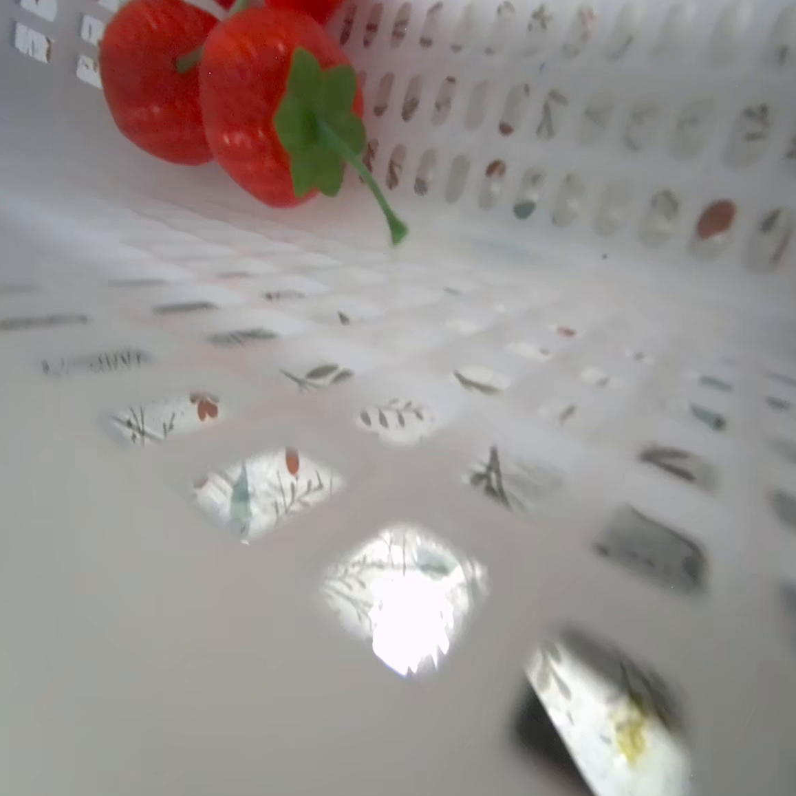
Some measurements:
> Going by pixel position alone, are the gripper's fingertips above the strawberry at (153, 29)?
Nope.
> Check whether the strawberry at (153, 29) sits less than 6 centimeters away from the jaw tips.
Nope.
